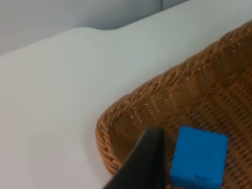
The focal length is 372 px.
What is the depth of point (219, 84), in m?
0.46
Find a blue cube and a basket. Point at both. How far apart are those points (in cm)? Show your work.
Blue cube: at (198, 158), depth ≈ 36.5 cm
Basket: at (191, 70), depth ≈ 41.7 cm
Gap in the image plane ≈ 8.2 cm
Depth gap = 41.7 − 36.5 = 5.2 cm
Straight-line distance = √(gap in the image plane² + depth gap²) = √(8.2² + 5.2²) = 9.7 cm
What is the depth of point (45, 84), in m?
0.48
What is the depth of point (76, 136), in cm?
44.2
